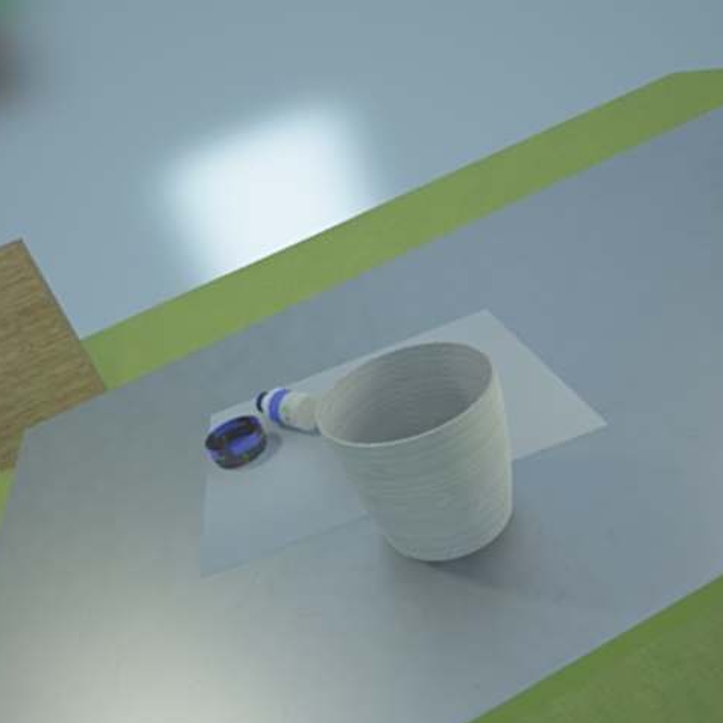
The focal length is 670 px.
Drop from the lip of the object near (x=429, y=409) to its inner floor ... 14cm
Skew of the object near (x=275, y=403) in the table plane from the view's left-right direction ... 41 degrees
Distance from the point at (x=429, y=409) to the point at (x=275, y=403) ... 27cm
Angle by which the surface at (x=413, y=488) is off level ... 85 degrees
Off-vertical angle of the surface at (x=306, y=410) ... 1 degree
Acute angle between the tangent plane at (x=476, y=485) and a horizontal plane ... 83 degrees
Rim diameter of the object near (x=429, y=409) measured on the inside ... 16cm
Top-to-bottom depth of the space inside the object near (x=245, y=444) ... 3cm
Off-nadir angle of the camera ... 64 degrees
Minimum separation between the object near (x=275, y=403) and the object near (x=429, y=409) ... 20cm
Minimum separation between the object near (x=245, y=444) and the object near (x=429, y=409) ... 23cm
